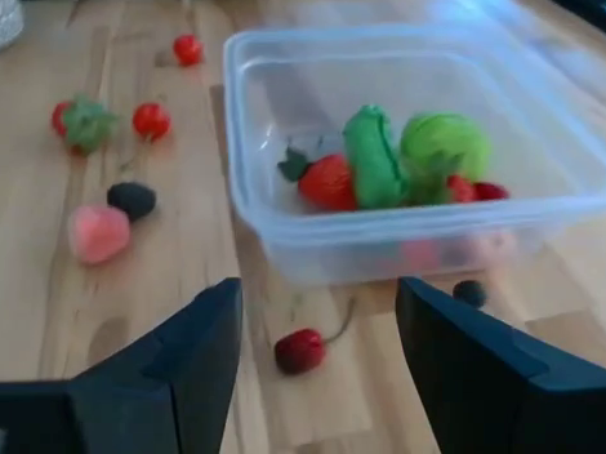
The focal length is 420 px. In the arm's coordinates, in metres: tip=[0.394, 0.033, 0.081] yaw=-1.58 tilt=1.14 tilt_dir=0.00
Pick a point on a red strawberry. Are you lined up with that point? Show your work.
Red strawberry: at (321, 176)
Going straight down, the gripper lands at: (312, 418)
Offset right in the image: about 0.008 m
Offset up in the image: about 0.116 m
Image right, in the arm's axes = (cos(yaw), sin(yaw)) = (cos(-1.58), sin(-1.58)) = (-0.009, -1.000)
Image up, in the arm's axes = (-sin(yaw), cos(yaw)) = (1.000, -0.009)
Move = offset right * image right + offset up * image up = 0.008 * (-0.009, -1.000) + 0.116 * (1.000, -0.009) = (0.116, -0.009) m
Goal = tip + move = (0.394, 0.033) + (0.116, -0.009) = (0.510, 0.024) m
Length of the move = sqrt(0.116^2 + (-0.009)^2) = 0.116 m
Lined up (within 0.02 m)? 0.116 >= 0.02, so no
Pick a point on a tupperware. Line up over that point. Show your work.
Tupperware: at (304, 74)
Going straight down, the gripper lands at: (312, 418)
Offset right in the image: about 0.000 m
Offset up in the image: about 0.201 m
Image right, in the arm's axes = (cos(yaw), sin(yaw)) = (cos(-1.58), sin(-1.58)) = (-0.009, -1.000)
Image up, in the arm's axes = (-sin(yaw), cos(yaw)) = (1.000, -0.009)
Move = offset right * image right + offset up * image up = 0.000 * (-0.009, -1.000) + 0.201 * (1.000, -0.009) = (0.201, -0.002) m
Goal = tip + move = (0.394, 0.033) + (0.201, -0.002) = (0.595, 0.031) m
Length of the move = sqrt(0.201^2 + (-0.002)^2) = 0.201 m
Already lined up (within 0.02 m)? 0.201 >= 0.02, so no
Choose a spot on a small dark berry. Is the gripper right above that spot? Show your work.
Small dark berry: at (132, 196)
Going straight down, the gripper lands at: (312, 418)
Offset right in the image: about -0.097 m
Offset up in the image: about 0.109 m
Image right, in the arm's axes = (cos(yaw), sin(yaw)) = (cos(-1.58), sin(-1.58)) = (-0.009, -1.000)
Image up, in the arm's axes = (-sin(yaw), cos(yaw)) = (1.000, -0.009)
Move = offset right * image right + offset up * image up = -0.097 * (-0.009, -1.000) + 0.109 * (1.000, -0.009) = (0.110, 0.096) m
Goal = tip + move = (0.394, 0.033) + (0.110, 0.096) = (0.504, 0.129) m
Length of the move = sqrt(0.110^2 + 0.096^2) = 0.146 m
Lined up (within 0.02 m)? 0.146 >= 0.02, so no
